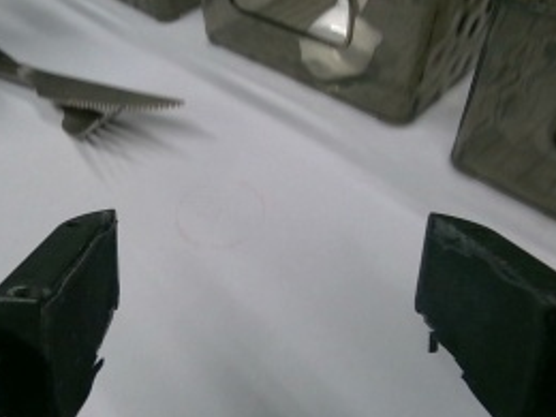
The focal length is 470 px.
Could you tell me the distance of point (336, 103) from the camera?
0.25 m

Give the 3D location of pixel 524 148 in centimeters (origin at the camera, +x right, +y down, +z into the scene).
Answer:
(9.0, -2.2, 18.3)

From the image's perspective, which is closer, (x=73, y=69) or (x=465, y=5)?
(x=465, y=5)

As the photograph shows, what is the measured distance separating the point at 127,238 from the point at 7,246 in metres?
0.06

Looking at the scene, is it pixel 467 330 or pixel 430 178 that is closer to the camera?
pixel 467 330

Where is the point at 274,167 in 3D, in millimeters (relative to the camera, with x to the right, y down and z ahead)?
(-2, -19, 219)

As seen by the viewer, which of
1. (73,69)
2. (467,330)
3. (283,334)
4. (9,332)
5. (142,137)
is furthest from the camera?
(73,69)

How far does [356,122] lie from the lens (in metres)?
0.24

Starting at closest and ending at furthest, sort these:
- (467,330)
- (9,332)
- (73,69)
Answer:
(9,332)
(467,330)
(73,69)

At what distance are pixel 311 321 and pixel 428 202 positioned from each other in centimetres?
7.4

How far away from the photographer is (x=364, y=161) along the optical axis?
219 millimetres

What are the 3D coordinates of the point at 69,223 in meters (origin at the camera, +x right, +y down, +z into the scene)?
(-0.040, 0.003, 0.086)

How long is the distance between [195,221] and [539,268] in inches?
5.61

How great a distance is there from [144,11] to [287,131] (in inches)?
6.96

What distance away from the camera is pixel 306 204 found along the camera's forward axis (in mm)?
202

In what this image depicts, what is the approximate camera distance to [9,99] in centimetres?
27.2

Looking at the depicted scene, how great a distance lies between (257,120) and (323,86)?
4.0 cm

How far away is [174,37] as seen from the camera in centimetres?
31.0

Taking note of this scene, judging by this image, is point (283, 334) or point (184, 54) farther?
point (184, 54)

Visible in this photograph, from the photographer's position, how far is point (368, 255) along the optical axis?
0.18 m

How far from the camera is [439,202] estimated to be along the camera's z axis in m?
0.20

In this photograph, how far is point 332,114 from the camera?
9.54 inches

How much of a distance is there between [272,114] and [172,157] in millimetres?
58
